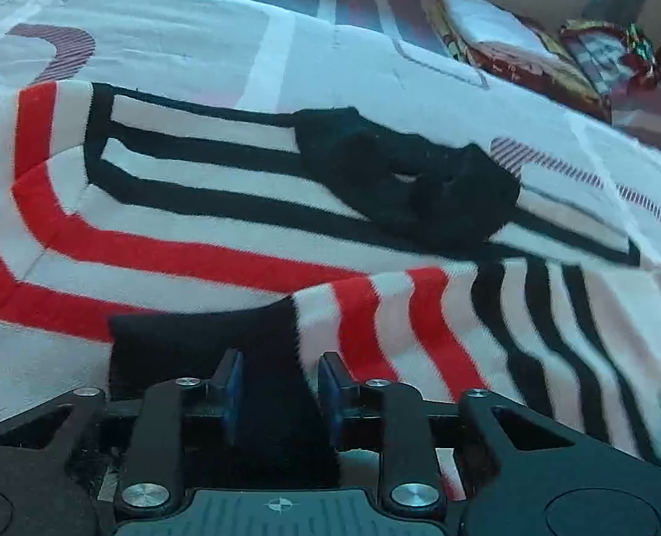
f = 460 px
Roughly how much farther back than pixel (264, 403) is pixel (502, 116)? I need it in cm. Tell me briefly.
Estimated 25.6 cm.
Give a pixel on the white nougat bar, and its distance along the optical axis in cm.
I can't spot any white nougat bar.
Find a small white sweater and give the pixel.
(170, 209)
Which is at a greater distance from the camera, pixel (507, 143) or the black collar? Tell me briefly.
Pixel (507, 143) is deeper.
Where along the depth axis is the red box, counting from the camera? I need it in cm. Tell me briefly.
I can't find the red box in this picture.
